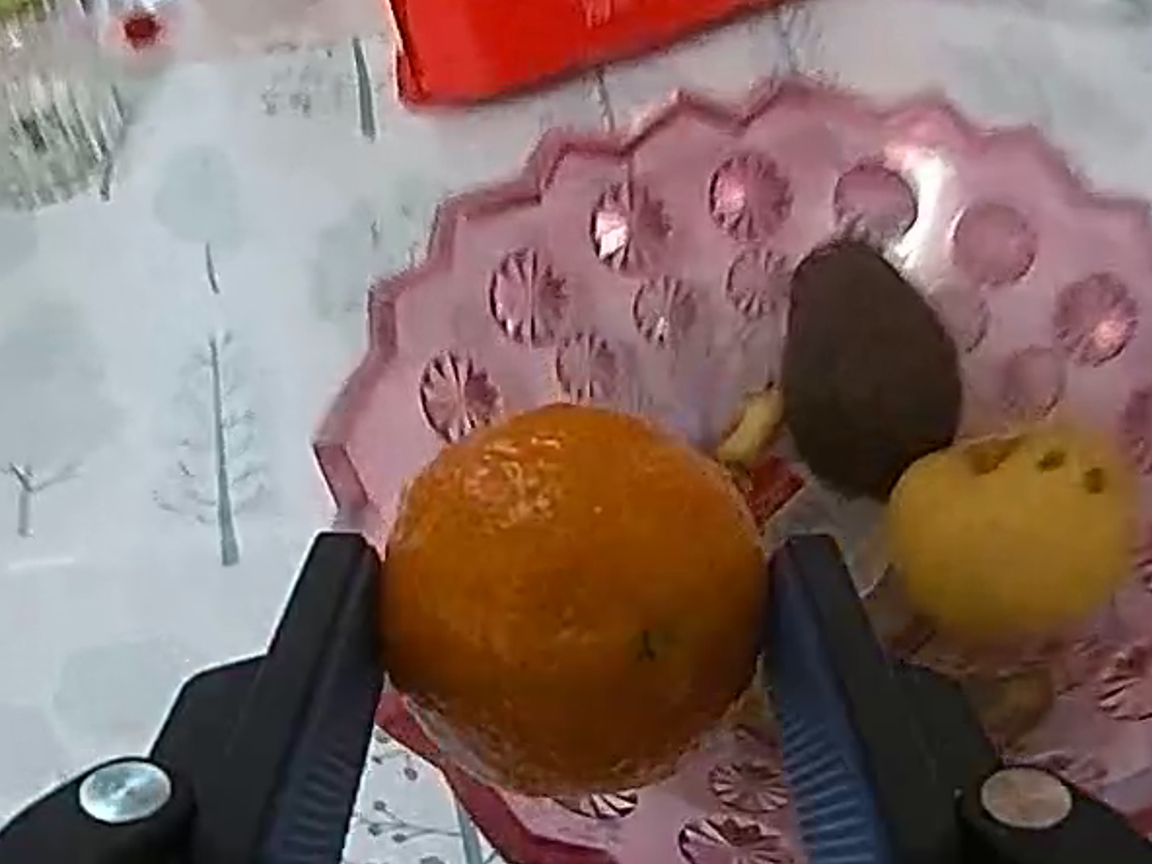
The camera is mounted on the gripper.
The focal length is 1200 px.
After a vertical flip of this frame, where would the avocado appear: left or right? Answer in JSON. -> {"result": "right"}
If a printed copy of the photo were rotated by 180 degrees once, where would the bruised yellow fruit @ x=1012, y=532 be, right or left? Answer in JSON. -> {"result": "left"}
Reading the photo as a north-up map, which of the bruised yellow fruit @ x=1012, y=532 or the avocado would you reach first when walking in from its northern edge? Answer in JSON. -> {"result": "the avocado"}
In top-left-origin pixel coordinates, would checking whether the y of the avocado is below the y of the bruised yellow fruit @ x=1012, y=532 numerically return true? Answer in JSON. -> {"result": "yes"}
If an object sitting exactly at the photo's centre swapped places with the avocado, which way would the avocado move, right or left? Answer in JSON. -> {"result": "left"}
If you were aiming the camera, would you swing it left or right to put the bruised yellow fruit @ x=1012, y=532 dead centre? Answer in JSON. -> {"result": "right"}
